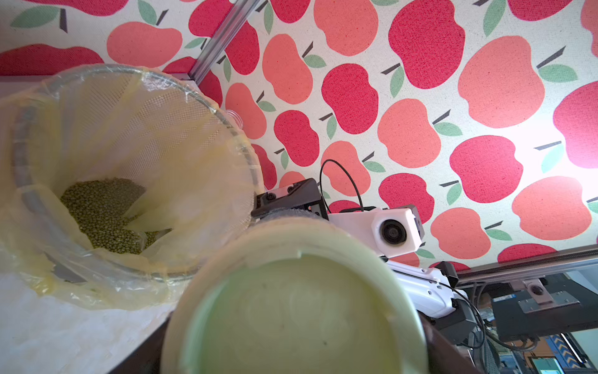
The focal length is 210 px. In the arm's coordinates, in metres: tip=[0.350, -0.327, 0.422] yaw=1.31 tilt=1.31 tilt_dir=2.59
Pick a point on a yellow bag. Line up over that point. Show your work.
Yellow bag: pixel (106, 121)
Spot straight below the gripper: (88, 353)
Offset right in the image ~ -0.125 m, ignoring height (the point only appears right of the landing spot because of the viewpoint)
Offset up in the image ~ 0.197 m
Image right, in the arm's axes = (cos(yaw), sin(yaw)) = (cos(1.31), sin(1.31)) = (0.258, 0.966)
Image up, in the arm's axes = (-sin(yaw), cos(yaw)) = (-0.966, 0.258)
Move = offset right * image right + offset up * image up = -0.125 * (0.258, 0.966) + 0.197 * (-0.966, 0.258) = (-0.223, -0.070) m
Target = tip + move = (0.350, -0.327) + (-0.223, -0.070) = (0.127, -0.397) m
Distance to move = sqrt((-0.223)**2 + (-0.070)**2) = 0.234 m
Lined up before moving (within 0.02 m)? 0.234 >= 0.02, so no
